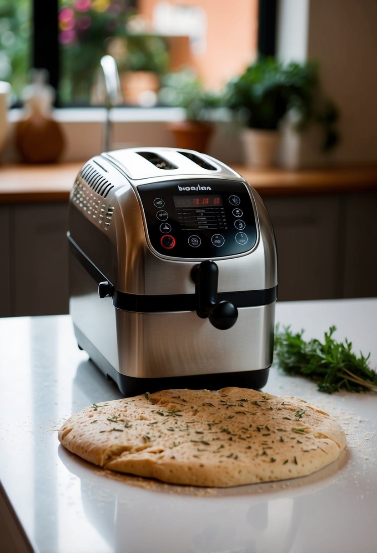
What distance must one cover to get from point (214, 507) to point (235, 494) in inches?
1.3

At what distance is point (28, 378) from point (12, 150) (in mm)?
2151

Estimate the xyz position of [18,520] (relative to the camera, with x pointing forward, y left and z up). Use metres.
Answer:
(0.67, 0.16, -0.23)

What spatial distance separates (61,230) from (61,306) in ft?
0.89

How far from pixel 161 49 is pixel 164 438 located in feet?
9.37

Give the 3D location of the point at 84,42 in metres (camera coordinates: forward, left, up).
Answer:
(3.20, 0.46, 1.04)

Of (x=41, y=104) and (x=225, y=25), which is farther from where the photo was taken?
(x=225, y=25)

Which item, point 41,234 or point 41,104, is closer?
point 41,234

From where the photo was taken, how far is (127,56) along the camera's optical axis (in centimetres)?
332

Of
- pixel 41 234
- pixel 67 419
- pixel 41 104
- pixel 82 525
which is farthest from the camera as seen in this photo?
pixel 41 104

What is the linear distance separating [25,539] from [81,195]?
570 mm

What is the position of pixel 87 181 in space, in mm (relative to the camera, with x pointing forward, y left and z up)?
(1074, 150, 142)

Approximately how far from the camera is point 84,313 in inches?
42.1

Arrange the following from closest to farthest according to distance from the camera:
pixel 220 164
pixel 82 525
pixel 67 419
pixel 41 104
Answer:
pixel 82 525
pixel 67 419
pixel 220 164
pixel 41 104

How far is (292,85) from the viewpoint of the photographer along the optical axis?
118 inches

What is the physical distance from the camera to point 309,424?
0.84m

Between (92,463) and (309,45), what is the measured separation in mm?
2699

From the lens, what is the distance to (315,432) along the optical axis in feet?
2.68

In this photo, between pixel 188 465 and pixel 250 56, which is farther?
pixel 250 56

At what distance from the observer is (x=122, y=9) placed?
10.6 feet

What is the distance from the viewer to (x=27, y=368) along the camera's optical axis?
1073 millimetres

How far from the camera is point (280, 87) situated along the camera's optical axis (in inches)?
117

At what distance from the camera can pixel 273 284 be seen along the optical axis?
0.95 meters
